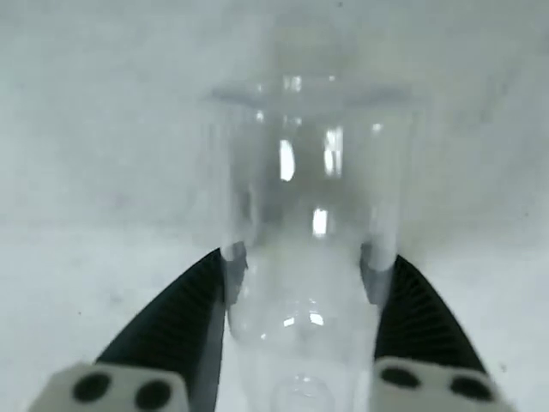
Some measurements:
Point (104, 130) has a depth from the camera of 13.4 centimetres.
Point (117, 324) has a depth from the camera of 16.7 centimetres.
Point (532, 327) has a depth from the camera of 14.1 centimetres.
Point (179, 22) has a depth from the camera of 11.8 centimetres.
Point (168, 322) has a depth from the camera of 9.5 centimetres.
